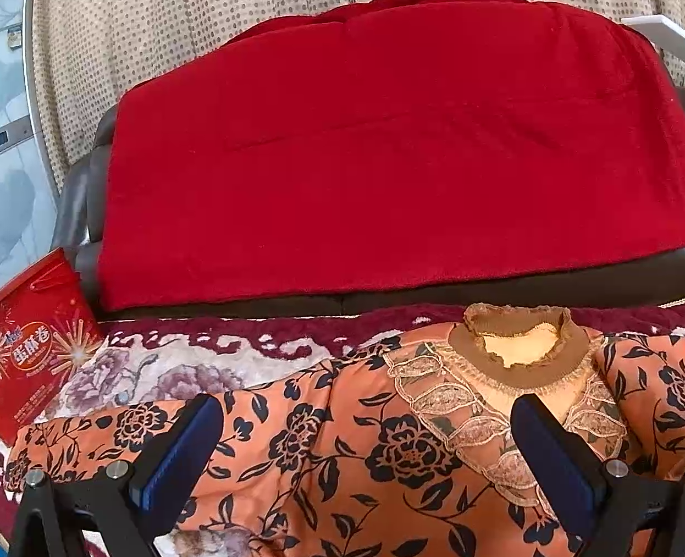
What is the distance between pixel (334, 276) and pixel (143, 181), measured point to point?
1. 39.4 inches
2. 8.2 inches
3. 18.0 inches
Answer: 3. 18.0 inches
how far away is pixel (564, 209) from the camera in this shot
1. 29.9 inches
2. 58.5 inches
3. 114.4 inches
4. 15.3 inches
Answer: 4. 15.3 inches
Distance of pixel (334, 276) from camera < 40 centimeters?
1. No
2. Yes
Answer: 1. No
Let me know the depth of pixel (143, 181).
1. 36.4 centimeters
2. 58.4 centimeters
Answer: 2. 58.4 centimeters
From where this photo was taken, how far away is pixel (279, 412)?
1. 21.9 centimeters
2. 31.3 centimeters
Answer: 2. 31.3 centimeters
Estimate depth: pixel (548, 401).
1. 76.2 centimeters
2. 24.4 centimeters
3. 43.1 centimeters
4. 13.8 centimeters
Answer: 2. 24.4 centimeters
